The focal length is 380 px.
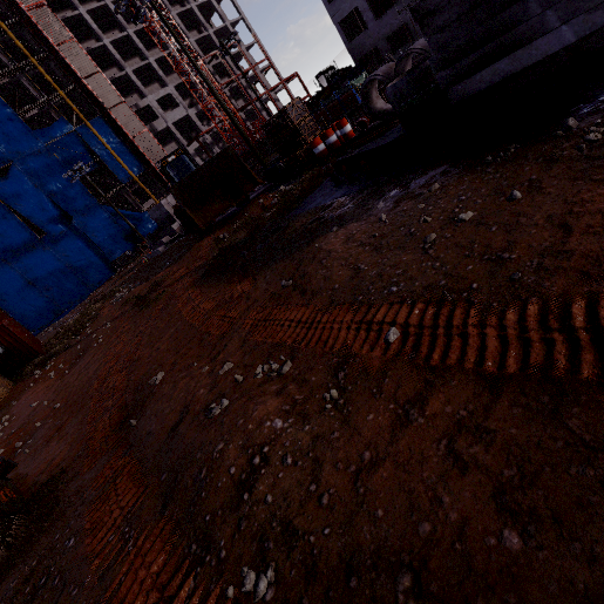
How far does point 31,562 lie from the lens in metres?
4.27

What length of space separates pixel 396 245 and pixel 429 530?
3633 mm

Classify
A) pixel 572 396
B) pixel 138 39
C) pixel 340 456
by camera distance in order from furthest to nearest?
pixel 138 39
pixel 340 456
pixel 572 396

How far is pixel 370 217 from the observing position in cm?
661

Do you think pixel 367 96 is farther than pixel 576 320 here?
Yes

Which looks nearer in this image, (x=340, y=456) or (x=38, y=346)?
(x=340, y=456)

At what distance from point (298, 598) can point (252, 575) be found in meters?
0.37

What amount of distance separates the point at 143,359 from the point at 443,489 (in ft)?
24.9

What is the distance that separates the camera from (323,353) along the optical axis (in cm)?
395

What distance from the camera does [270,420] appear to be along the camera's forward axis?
3318mm

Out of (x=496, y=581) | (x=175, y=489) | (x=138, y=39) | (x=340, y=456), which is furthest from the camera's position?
(x=138, y=39)

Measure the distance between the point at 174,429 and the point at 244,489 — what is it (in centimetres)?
189

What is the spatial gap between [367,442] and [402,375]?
0.63m

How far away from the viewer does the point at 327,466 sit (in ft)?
8.97

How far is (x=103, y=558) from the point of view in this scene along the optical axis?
3.43 m

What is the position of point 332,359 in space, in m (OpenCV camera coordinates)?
(0.32, 0.58, 3.79)

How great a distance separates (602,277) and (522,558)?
81.4 inches

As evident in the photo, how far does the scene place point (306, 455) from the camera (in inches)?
114

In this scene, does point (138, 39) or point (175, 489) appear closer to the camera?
point (175, 489)

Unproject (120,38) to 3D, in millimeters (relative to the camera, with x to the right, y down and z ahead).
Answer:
(-25111, -36737, 53988)

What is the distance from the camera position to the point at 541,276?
3.04 meters

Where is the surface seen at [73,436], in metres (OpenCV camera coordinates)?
(-4.36, 2.59, 7.52)

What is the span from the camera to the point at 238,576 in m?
2.51
